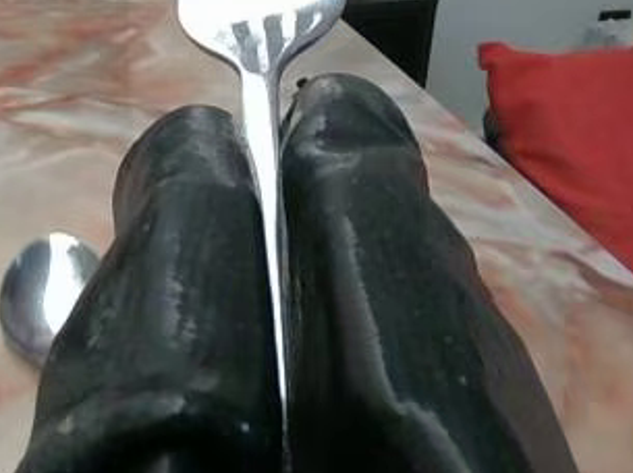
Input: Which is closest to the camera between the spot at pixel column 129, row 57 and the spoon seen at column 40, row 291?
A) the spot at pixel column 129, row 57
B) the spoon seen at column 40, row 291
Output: B
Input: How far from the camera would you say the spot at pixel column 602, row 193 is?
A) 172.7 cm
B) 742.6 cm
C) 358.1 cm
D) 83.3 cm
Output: D
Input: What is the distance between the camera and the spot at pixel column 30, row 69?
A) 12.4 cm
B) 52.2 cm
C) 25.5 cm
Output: B
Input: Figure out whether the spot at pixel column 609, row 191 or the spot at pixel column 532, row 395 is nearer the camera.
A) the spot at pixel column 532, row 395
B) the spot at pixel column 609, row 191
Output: A
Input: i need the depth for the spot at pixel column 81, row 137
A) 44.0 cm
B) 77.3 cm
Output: A
